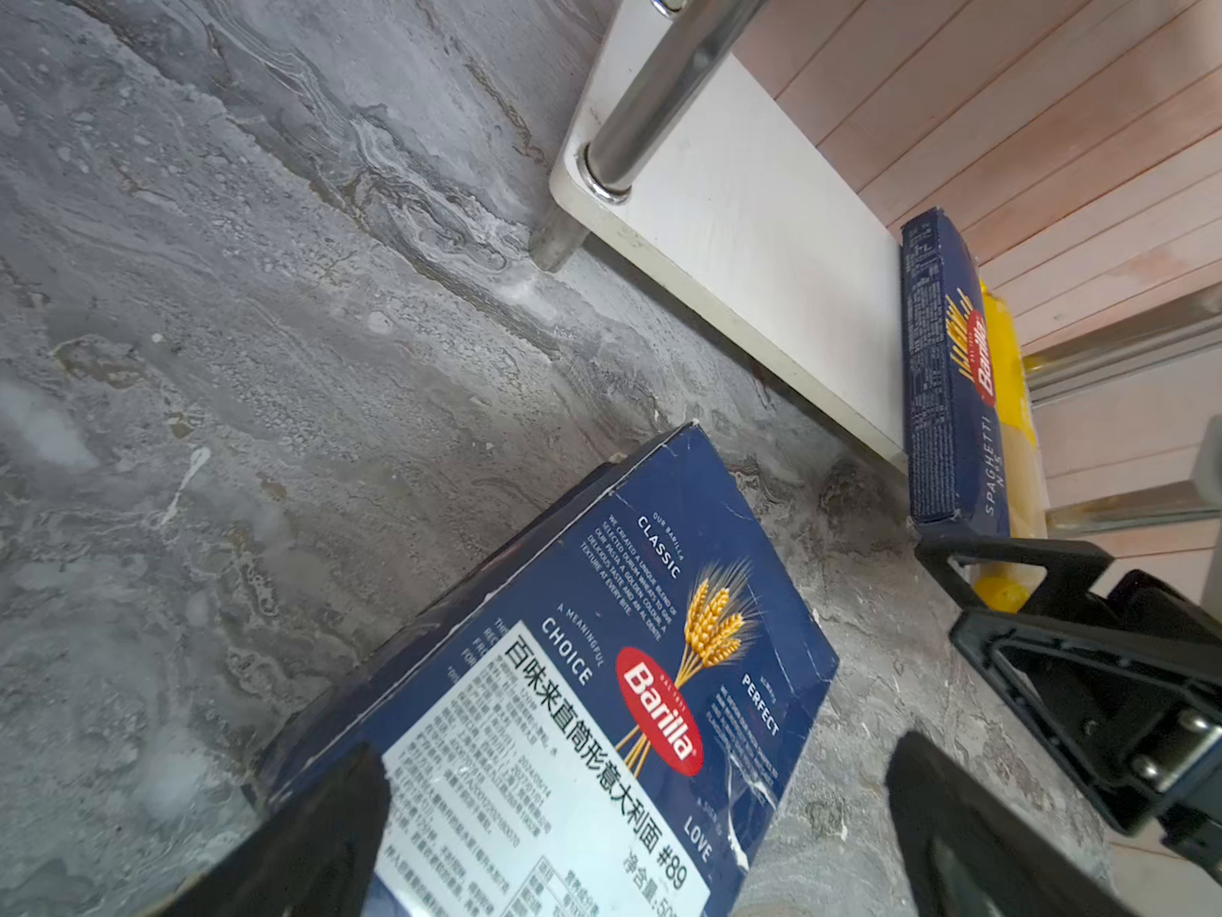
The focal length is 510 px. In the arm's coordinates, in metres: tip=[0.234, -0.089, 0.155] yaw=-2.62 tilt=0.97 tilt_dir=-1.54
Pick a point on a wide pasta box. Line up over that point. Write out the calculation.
Wide pasta box: at (586, 711)
Going straight down, the gripper lands at: (490, 735)
Error right in the picture ≈ 0.033 m
Error up in the picture ≈ 0.004 m
Picture right, in the arm's axes = (cos(yaw), sin(yaw)) = (cos(-2.62), sin(-2.62)) = (-0.867, -0.498)
Picture up, in the arm's axes = (-sin(yaw), cos(yaw)) = (0.498, -0.867)
Move = error right × picture right + error up × picture up = 0.033 × (-0.867, -0.498) + 0.004 × (0.498, -0.867) = (-0.027, -0.020) m
New position = tip + move = (0.234, -0.089) + (-0.027, -0.020) = (0.207, -0.109) m
Distance to move = √((-0.027)² + (-0.020)²) = 0.034 m
Lined up before the move (within 0.02 m)? 0.034 ≥ 0.02, so no
